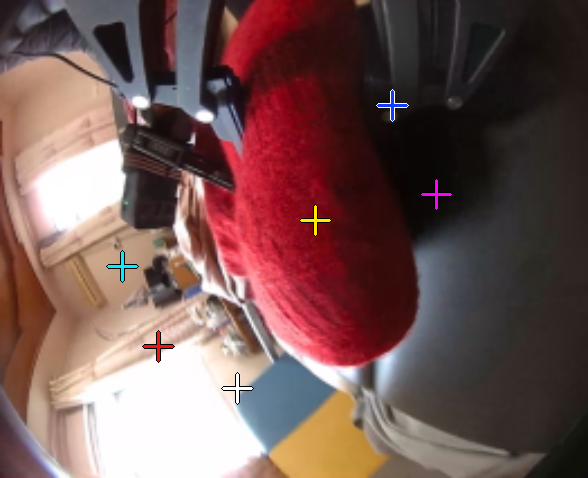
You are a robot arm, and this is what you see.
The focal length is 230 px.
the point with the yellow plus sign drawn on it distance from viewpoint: 8.0 cm
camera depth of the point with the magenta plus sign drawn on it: 12.9 cm
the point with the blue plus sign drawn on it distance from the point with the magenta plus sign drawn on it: 8.0 cm
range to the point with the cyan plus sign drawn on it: 233.3 cm
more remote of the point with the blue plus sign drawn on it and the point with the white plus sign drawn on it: the point with the white plus sign drawn on it
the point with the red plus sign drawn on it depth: 131.0 cm
